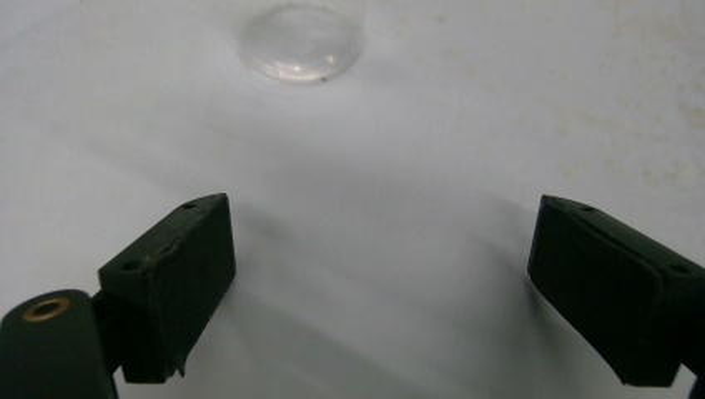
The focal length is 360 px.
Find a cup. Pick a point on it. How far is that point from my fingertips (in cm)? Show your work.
Where the fingertips would meet: at (380, 220), depth ≈ 11.2 cm
Cup: at (301, 42), depth ≈ 14.2 cm
Ahead = object depth - fingertip depth = 14.2 - 11.2 = 3.0 cm
Right of the fingertips ≈ -2.8 cm
Down from the fingertips ≈ -6.8 cm
Distance = √(ahead² + right² + down²) = √(3.0² + (-2.8)² + (-6.8)²) = 7.9 cm
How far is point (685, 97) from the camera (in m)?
0.135
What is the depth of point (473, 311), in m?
0.098
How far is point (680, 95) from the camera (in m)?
0.135
